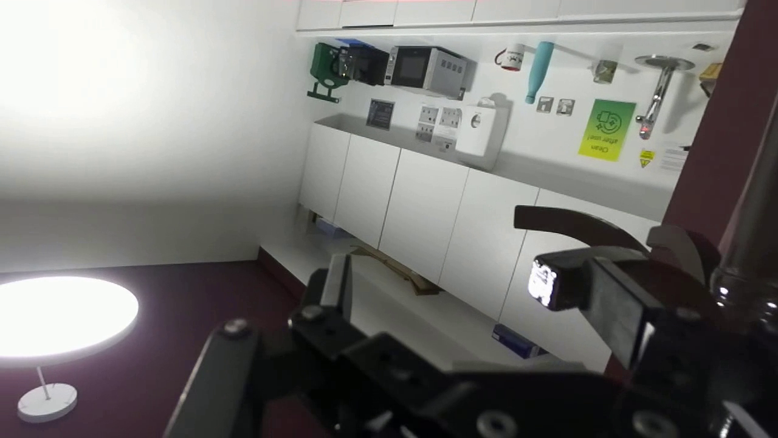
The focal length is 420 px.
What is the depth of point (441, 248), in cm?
251.0
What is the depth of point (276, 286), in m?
3.235
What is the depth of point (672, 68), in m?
1.786
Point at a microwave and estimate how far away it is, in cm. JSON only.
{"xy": [425, 69], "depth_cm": 250.9}
